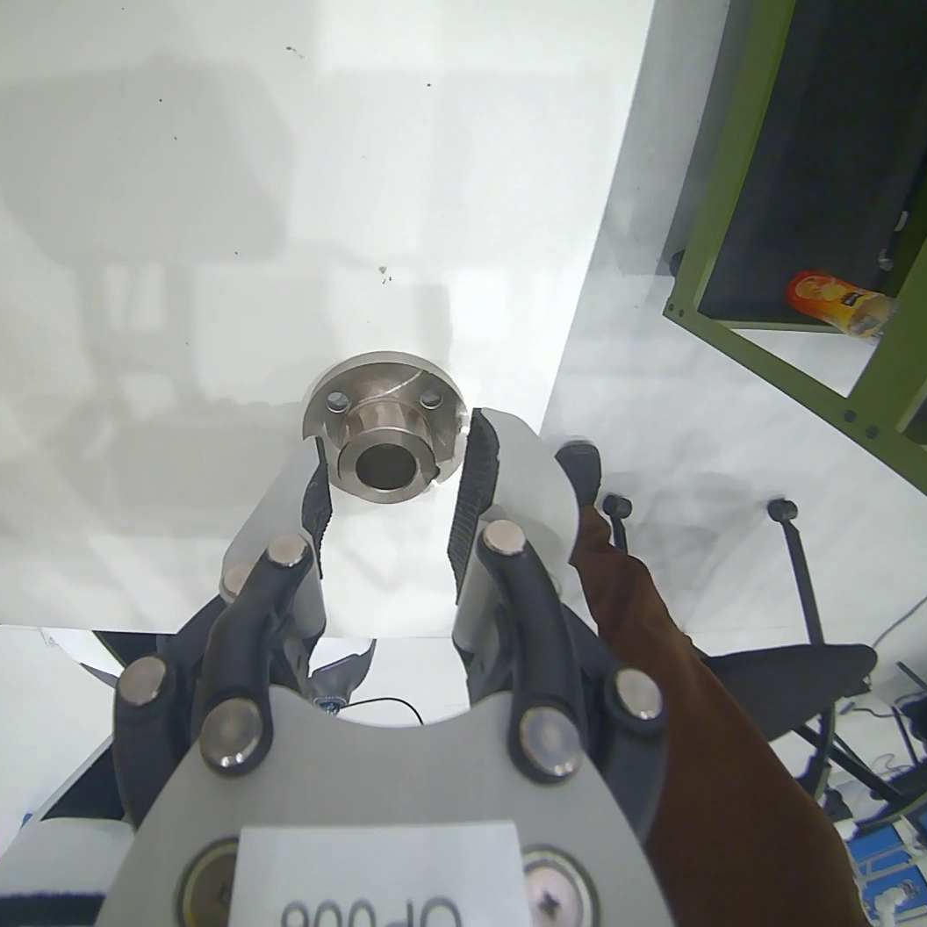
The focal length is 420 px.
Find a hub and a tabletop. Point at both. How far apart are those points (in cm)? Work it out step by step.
Hub: pixel (381, 430), depth ~ 12.2 cm
Tabletop: pixel (206, 263), depth ~ 11.4 cm
Difference in the image plane ~ 6.6 cm
Depth difference = 12.2 - 11.4 = 0.8 cm
Straight-line distance = sqrt(difference in the image plane**2 + depth difference**2) = sqrt(6.6**2 + 0.8**2) = 6.6 cm
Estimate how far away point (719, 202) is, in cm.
51.6
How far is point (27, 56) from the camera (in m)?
0.085
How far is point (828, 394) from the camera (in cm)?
39.7
